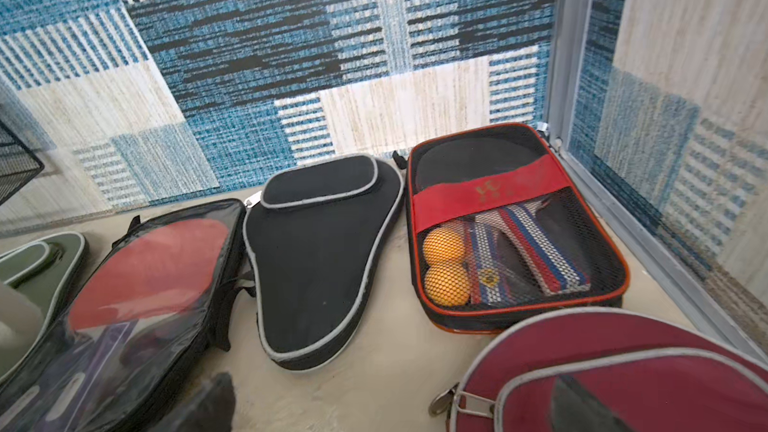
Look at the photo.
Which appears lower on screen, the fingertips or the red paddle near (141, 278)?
In the photo, the fingertips appear lower than the red paddle near (141, 278).

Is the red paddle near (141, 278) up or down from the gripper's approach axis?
To aim directly at the red paddle near (141, 278), the end effector must shift, in its own frame, down.

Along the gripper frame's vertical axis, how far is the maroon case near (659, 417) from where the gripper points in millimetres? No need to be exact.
Go 82 mm down.

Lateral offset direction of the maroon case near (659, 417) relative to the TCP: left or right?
Right, no doubt.

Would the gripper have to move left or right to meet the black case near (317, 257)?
I'd say left.

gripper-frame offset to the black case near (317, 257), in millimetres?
It's 78 mm left, 91 mm down and 206 mm forward.

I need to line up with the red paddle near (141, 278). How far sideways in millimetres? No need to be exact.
For the red paddle near (141, 278): 284 mm left.

